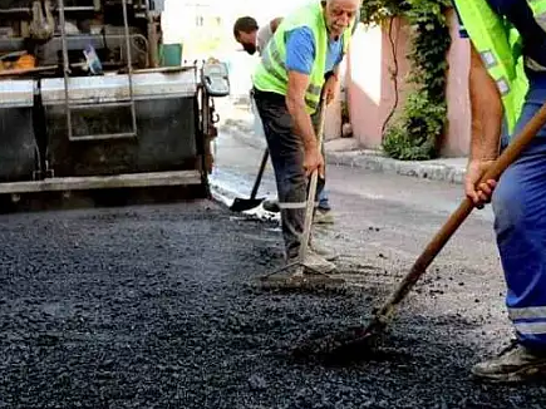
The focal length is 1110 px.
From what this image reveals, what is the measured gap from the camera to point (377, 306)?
4.03 m

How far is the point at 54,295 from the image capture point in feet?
15.1

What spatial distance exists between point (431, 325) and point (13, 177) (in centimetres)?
431

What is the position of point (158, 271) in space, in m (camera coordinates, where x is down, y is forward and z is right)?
(0.31, 5.12, -0.53)

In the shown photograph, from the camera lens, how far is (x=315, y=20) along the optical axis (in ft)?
16.8

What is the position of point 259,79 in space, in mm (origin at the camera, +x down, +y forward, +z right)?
(-634, 5612, -70)

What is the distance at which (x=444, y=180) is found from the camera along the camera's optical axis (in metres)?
11.0

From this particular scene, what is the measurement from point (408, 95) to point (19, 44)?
20.6 ft

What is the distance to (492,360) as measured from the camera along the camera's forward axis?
3109mm

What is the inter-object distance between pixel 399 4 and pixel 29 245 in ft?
28.9

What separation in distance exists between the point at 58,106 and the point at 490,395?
5.07 metres

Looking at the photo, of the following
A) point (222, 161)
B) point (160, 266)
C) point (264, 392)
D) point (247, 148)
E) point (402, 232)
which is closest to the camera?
point (264, 392)

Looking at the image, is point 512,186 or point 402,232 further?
point 402,232

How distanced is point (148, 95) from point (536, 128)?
16.0 ft

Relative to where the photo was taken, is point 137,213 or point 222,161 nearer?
point 137,213

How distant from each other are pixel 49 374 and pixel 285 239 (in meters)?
2.25

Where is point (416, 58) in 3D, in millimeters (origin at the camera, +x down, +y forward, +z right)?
(-1770, 13367, 1731)

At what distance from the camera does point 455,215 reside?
3242mm

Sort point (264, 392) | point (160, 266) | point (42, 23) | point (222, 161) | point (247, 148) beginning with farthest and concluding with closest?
point (247, 148), point (222, 161), point (42, 23), point (160, 266), point (264, 392)

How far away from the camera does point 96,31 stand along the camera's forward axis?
8443 millimetres

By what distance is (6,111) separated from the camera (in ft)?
24.2

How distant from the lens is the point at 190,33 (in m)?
56.7
